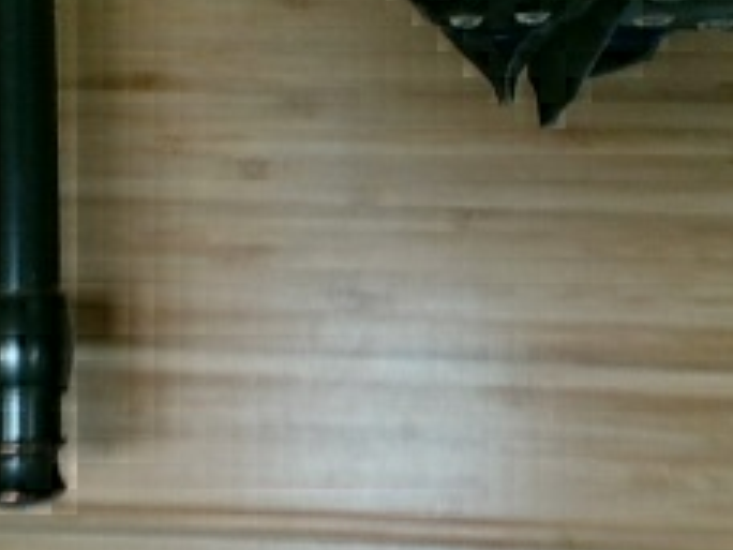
### Guess how far pixel (606, 458) is from the lens.
A. 154 mm
B. 331 mm
C. 486 mm
D. 226 mm
B. 331 mm

### Find the depth of pixel (14, 525).
A. 337 mm
B. 202 mm
A. 337 mm

### Pixel (332, 159) is how far from the camera?
A. 652 mm
B. 339 mm
B. 339 mm

### Answer this for the image: pixel (11, 435) closer to the camera than pixel (519, 525)?
A. Yes
B. No
A. Yes

